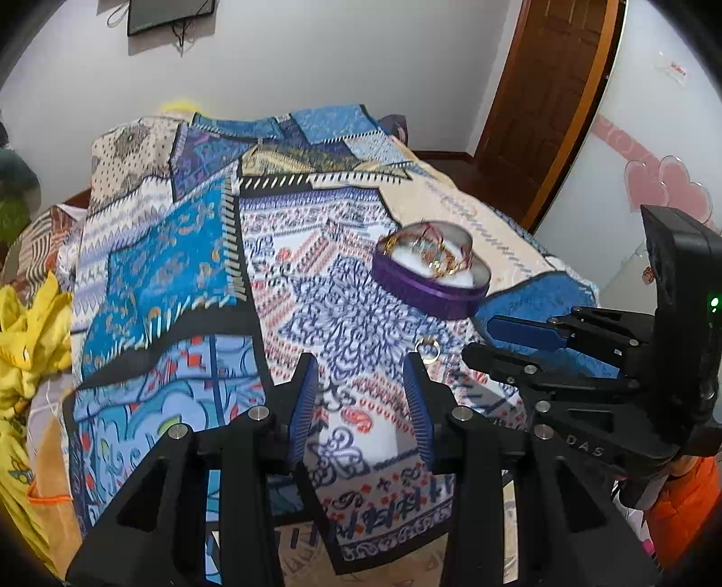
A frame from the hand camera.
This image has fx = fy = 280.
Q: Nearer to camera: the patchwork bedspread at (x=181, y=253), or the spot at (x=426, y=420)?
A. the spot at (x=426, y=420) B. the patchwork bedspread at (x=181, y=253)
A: A.
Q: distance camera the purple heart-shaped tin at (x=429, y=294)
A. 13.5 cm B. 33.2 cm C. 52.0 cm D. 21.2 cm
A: D.
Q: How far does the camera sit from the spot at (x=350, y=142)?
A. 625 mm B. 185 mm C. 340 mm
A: A.
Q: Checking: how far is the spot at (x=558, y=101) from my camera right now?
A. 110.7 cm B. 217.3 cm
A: A.
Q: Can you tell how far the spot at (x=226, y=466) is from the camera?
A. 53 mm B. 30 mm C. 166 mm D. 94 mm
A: A.
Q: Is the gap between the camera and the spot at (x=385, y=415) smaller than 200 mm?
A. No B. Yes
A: B.
